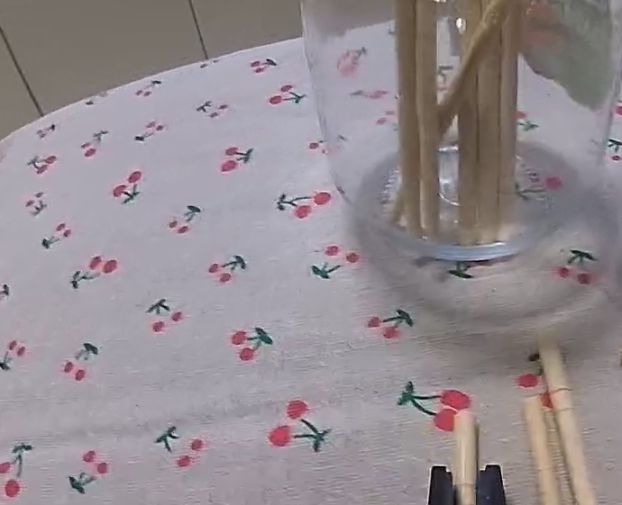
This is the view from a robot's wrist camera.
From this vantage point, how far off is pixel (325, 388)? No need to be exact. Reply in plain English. About 14 centimetres.
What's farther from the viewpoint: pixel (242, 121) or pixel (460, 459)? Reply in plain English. Pixel (242, 121), I'd say.
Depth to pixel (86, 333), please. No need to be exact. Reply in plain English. Depth: 17 centimetres.
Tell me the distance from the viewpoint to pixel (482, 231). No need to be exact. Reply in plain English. Roughly 15 centimetres.
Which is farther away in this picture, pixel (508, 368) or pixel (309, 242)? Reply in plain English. Pixel (309, 242), by depth.
